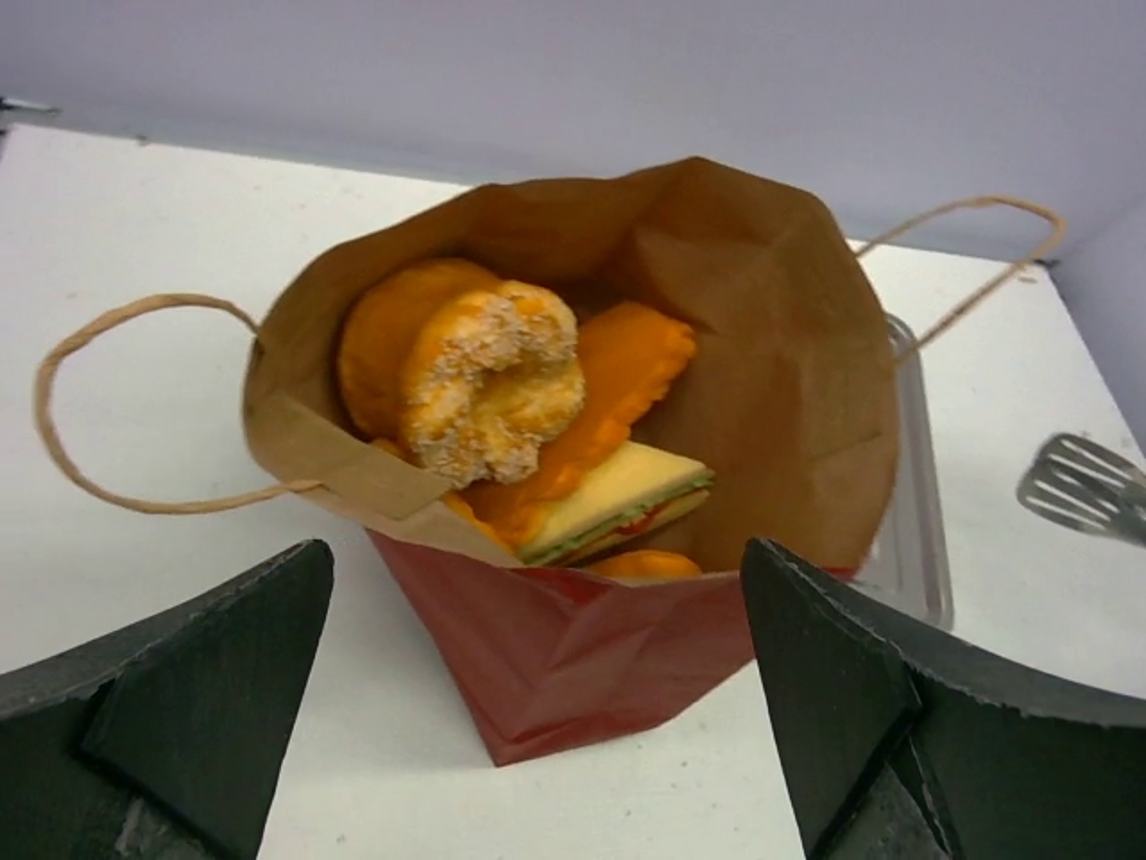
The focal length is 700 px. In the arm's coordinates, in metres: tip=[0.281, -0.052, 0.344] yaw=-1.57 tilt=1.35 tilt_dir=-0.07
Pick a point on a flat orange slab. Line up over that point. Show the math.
Flat orange slab: pixel (636, 359)
Going straight down, the gripper lands at: (421, 723)
Offset right in the image: about 0.106 m
Offset up in the image: about 0.208 m
Image right, in the arm's axes = (cos(yaw), sin(yaw)) = (cos(-1.57), sin(-1.57)) = (0.001, -1.000)
Image up, in the arm's axes = (-sin(yaw), cos(yaw)) = (1.000, 0.001)
Move = offset right * image right + offset up * image up = 0.106 * (0.001, -1.000) + 0.208 * (1.000, 0.001) = (0.208, -0.106) m
New position = tip + move = (0.281, -0.052) + (0.208, -0.106) = (0.489, -0.158) m
Distance to move = sqrt(0.208^2 + (-0.106)^2) = 0.233 m
Already lined up (within 0.02 m)? 0.233 >= 0.02, so no
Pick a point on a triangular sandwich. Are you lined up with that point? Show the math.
Triangular sandwich: pixel (627, 493)
Going straight down, the gripper lands at: (421, 723)
Offset right in the image: about 0.110 m
Offset up in the image: about 0.131 m
Image right, in the arm's axes = (cos(yaw), sin(yaw)) = (cos(-1.57), sin(-1.57)) = (0.001, -1.000)
Image up, in the arm's axes = (-sin(yaw), cos(yaw)) = (1.000, 0.001)
Move = offset right * image right + offset up * image up = 0.110 * (0.001, -1.000) + 0.131 * (1.000, 0.001) = (0.131, -0.110) m
New position = tip + move = (0.281, -0.052) + (0.131, -0.110) = (0.412, -0.162) m
Distance to move = sqrt(0.131^2 + (-0.110)^2) = 0.171 m
Lined up (within 0.02 m)? 0.171 >= 0.02, so no
